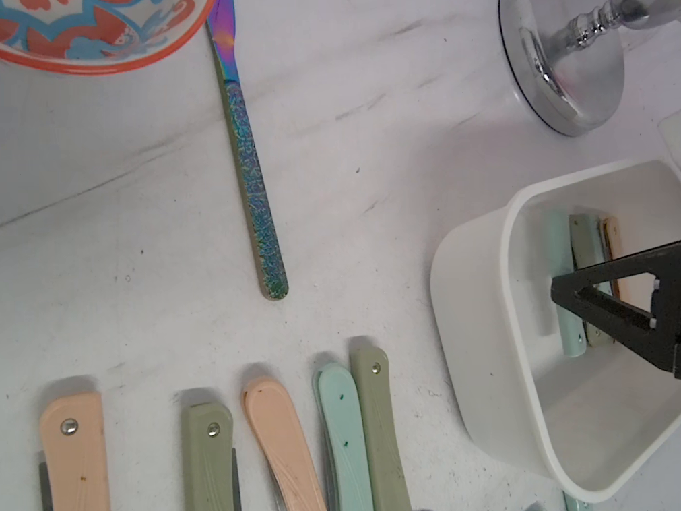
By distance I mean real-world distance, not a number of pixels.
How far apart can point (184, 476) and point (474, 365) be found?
0.538 feet

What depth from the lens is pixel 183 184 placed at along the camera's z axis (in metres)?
0.209

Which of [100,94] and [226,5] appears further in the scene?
[226,5]

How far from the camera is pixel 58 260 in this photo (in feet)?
0.567

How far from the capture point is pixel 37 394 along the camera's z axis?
0.529 feet

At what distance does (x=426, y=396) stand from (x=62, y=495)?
0.197 metres

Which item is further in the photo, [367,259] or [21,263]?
[367,259]

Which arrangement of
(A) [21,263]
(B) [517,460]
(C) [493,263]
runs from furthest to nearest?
(B) [517,460] → (C) [493,263] → (A) [21,263]

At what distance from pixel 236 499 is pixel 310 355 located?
73 mm

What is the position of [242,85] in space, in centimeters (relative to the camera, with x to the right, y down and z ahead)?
(-5.2, -8.2, 23.7)

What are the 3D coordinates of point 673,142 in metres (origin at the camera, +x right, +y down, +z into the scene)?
(0.185, -0.058, 0.276)

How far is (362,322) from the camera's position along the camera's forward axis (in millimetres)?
259

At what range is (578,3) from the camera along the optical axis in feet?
1.370

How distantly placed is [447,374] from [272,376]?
12.3cm

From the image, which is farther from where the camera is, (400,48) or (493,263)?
(400,48)

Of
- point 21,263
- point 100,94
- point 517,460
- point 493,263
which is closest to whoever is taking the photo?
point 21,263

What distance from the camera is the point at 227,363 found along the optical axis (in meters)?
0.208

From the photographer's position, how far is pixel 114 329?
0.181 metres

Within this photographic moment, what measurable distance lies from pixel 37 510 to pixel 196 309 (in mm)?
93

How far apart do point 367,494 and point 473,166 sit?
0.220 metres

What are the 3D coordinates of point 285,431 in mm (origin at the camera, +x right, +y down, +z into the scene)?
(-26, 78, 210)

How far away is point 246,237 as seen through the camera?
0.224 metres

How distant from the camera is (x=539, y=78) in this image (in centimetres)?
37.9
